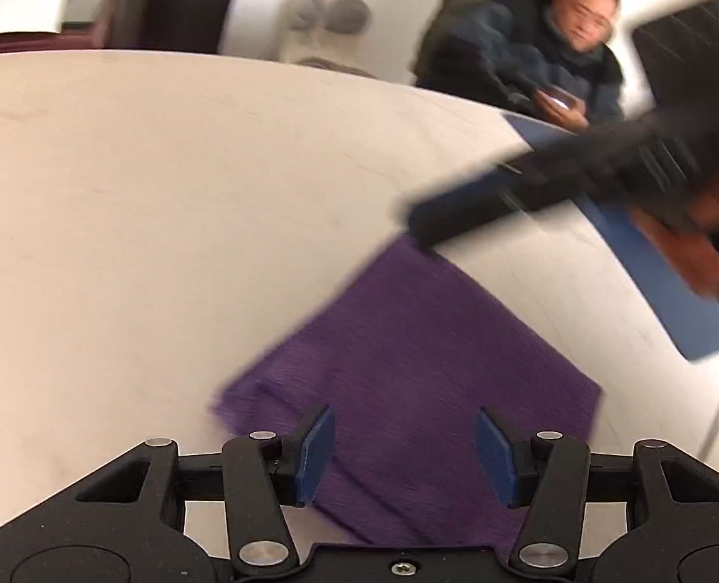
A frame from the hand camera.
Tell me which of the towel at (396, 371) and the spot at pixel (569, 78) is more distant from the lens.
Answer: the spot at pixel (569, 78)
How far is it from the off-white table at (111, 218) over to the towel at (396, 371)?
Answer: around 6.9 inches
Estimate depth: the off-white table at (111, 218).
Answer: around 9.2 inches
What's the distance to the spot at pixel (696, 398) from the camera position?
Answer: around 12.4 inches
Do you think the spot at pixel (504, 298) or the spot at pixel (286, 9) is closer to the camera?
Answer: the spot at pixel (504, 298)
